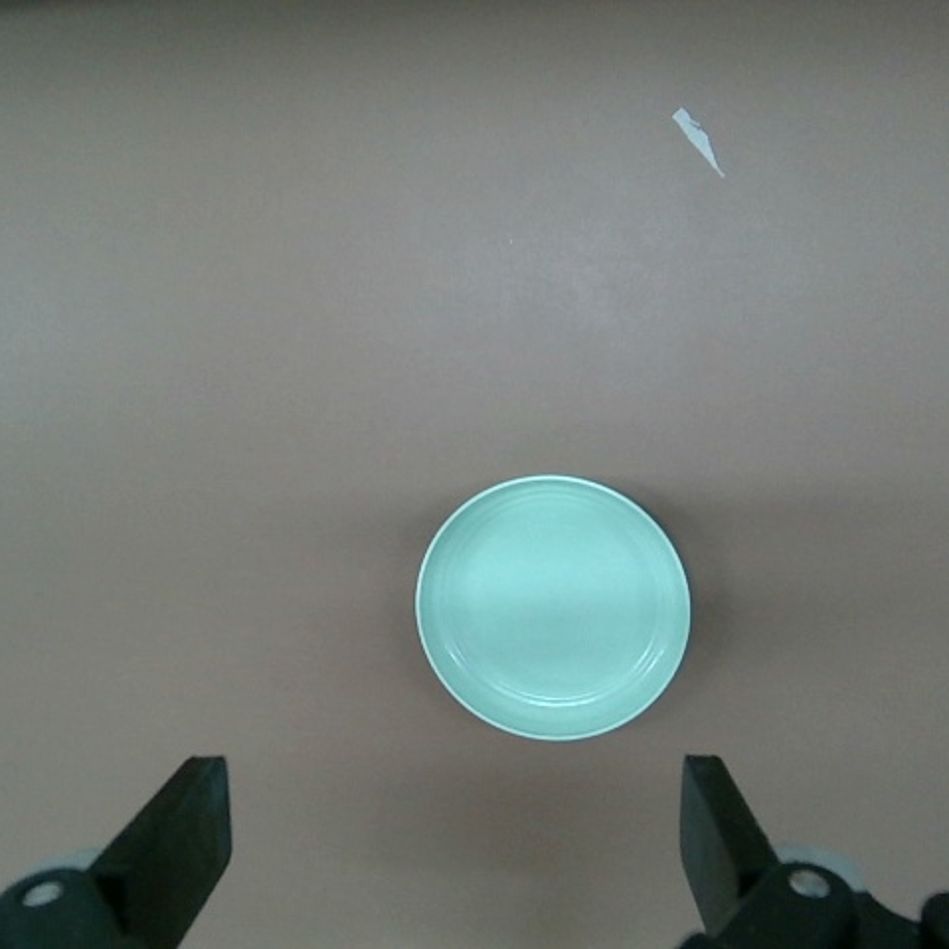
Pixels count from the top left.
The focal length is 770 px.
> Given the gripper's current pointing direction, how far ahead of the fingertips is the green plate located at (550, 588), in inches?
15.9 in along the approach axis.
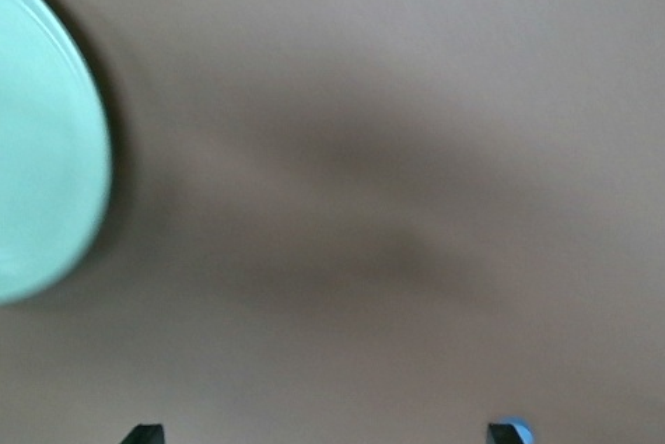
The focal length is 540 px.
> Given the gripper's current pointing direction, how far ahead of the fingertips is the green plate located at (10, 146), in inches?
5.4 in along the approach axis.
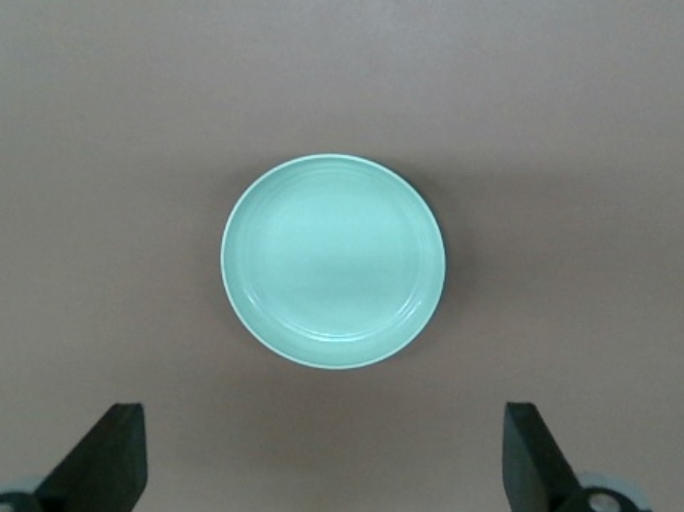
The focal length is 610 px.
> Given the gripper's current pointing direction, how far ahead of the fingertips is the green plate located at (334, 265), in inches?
15.3 in along the approach axis.
